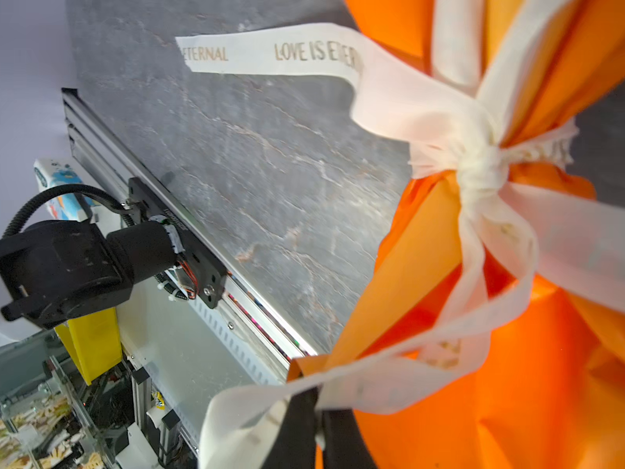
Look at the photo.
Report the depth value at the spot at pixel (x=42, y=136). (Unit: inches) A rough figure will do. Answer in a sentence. In this image, the depth of the spot at pixel (x=42, y=136) is roughly 18 inches.
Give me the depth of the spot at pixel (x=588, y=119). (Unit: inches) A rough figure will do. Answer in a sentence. The depth of the spot at pixel (x=588, y=119) is 4 inches.
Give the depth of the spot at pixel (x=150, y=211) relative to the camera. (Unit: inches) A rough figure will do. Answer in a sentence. The spot at pixel (x=150, y=211) lies at roughly 14 inches from the camera.
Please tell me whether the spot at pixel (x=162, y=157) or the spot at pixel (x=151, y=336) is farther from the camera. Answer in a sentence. Of the spot at pixel (x=162, y=157) and the spot at pixel (x=151, y=336), the more remote from the camera is the spot at pixel (x=151, y=336).
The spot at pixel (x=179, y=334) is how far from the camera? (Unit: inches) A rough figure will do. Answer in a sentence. The spot at pixel (x=179, y=334) sits 18 inches from the camera.
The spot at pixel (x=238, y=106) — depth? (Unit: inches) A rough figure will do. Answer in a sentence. By my estimate, the spot at pixel (x=238, y=106) is 9 inches from the camera.
